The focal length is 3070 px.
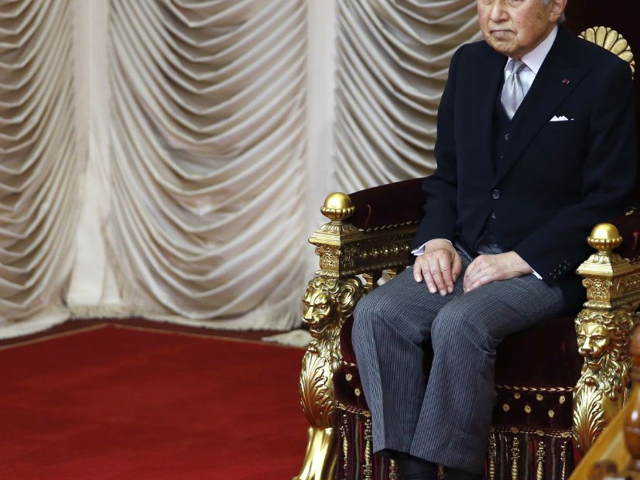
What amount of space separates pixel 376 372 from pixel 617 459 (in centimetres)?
298

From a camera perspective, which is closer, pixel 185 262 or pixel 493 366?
pixel 493 366

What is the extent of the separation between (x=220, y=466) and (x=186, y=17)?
4.28 meters

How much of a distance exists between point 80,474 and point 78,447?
1.89 feet

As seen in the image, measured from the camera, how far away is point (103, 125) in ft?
42.2

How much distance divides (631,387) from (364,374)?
634 mm

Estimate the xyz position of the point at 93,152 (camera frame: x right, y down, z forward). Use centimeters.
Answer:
(-95, -37, 1292)

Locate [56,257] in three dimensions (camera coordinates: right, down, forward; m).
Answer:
(-1.09, 0.07, 12.72)

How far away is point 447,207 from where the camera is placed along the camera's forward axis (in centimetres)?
776

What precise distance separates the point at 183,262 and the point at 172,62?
82cm

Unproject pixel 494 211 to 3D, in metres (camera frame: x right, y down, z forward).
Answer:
(0.43, -0.07, 7.59)

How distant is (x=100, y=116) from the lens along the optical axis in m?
12.9

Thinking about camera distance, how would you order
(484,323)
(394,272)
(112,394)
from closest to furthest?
(484,323) → (394,272) → (112,394)

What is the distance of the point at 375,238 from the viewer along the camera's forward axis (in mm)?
7850

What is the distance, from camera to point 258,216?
40.6 ft

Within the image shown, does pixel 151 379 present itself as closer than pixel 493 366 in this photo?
No

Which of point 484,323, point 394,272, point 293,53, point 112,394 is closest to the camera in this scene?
point 484,323

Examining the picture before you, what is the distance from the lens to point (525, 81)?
25.3ft

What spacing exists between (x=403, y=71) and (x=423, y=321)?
4386 millimetres

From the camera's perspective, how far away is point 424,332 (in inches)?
285

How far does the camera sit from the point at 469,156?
25.3ft

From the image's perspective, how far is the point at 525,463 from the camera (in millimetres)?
7130
